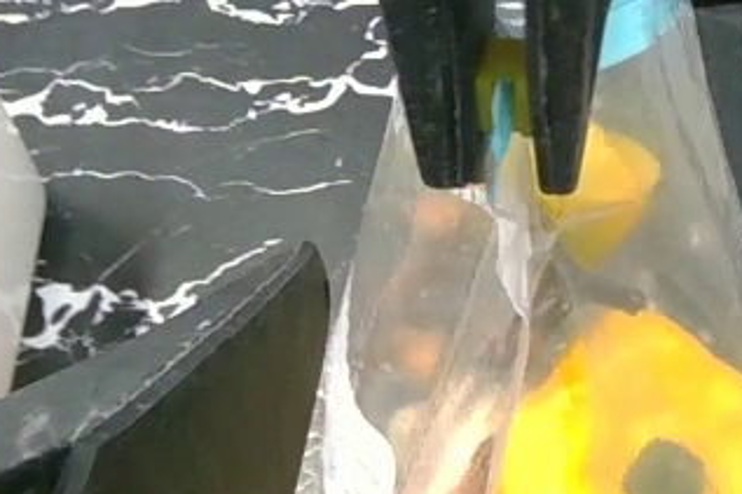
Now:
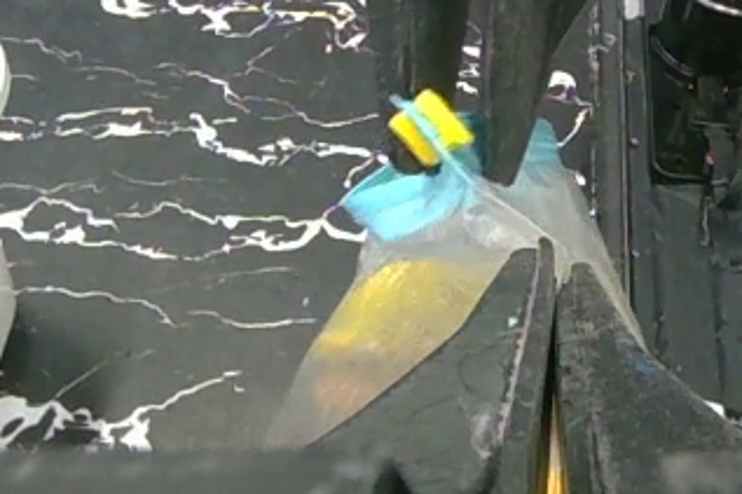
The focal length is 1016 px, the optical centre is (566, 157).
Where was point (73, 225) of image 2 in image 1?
[93, 105]
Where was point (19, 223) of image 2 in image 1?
[38, 108]
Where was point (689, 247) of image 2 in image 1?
[733, 71]
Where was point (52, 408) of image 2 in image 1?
[97, 292]
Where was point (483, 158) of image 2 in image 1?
moved
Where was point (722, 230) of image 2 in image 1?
out of view
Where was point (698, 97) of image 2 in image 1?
out of view
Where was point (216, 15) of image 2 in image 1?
out of view
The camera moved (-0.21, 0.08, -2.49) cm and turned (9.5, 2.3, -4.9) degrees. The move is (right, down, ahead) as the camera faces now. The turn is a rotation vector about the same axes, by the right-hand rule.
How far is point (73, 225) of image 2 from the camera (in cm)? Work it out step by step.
In image 1: (93, 105)
Lens distortion: small
Corrected for the turn = (93, 105) rotated by (-9.5, -2.3, 4.9) degrees = (40, 231)
Disparity in x = 40 − 73 = -33 px
Pixels from centre = 40 − 566 = -526 px
Depth = (focal length × move right − pixels from centre × move ahead) / disparity = (1016 × (-0.21) − (-526) × (-2.49)) / (-33) = (-213.36 − 1309.74) / (-33) = -1523.1 / (-33) = 46.2 cm
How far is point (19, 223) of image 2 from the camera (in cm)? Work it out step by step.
In image 1: (38, 108)
Lens distortion: small
Corrected for the turn = (38, 108) rotated by (-9.5, -2.3, 4.9) degrees = (-17, 230)
Disparity in x = -17 − 19 = -36 px
Pixels from centre = -17 − 566 = -583 px
Depth = (focal length × move right − pixels from centre × move ahead) / disparity = (1016 × (-0.21) − (-583) × (-2.49)) / (-36) = (-213.36 − 1451.67) / (-36) = -1665.03 / (-36) = 46.3 cm
